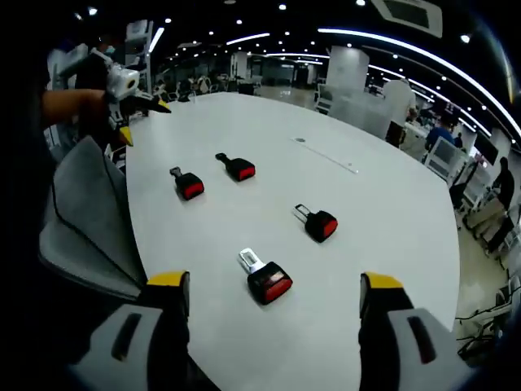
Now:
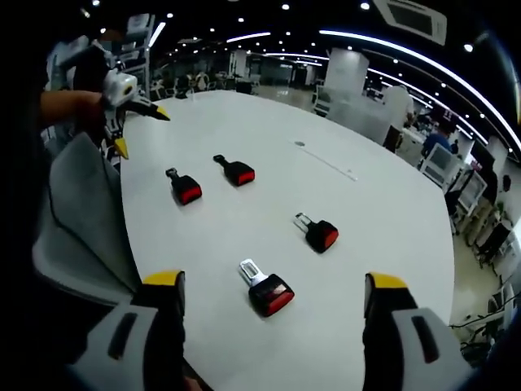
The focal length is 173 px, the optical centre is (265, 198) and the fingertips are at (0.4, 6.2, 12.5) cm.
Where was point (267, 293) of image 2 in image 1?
[265, 280]
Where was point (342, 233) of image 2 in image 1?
[340, 222]
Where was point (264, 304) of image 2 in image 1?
[262, 291]
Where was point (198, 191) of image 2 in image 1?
[200, 186]
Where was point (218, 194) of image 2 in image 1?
[220, 189]
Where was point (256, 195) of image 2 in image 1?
[257, 190]
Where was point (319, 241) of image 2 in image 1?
[318, 231]
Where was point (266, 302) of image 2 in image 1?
[264, 289]
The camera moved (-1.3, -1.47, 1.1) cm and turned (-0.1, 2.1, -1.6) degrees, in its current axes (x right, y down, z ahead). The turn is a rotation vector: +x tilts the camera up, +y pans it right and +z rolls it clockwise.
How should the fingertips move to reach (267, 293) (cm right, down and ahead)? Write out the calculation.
Same point in image 1: (265, 280)
Lens distortion: too large to triangulate
Estimated depth ≈ 19.6 cm
Right of the camera ≈ 0.2 cm
Down from the camera ≈ 12.0 cm
Offset = (right, down, depth) - fingertips = (0.2, 12.0, 19.6) - (0.4, 6.2, 12.5) = (-0.2, 5.8, 7.1) cm
Would closing now pinch that exact spot? no
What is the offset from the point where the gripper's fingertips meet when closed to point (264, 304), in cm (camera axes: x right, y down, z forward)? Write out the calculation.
Same point in image 1: (262, 291)
Lens distortion: too large to triangulate
Estimated depth ≈ 18.7 cm
Right of the camera ≈ -0.2 cm
Down from the camera ≈ 13.2 cm
Offset = (right, down, depth) - fingertips = (-0.2, 13.2, 18.7) - (0.4, 6.2, 12.5) = (-0.6, 7.0, 6.2) cm
Would closing now pinch that exact spot? no
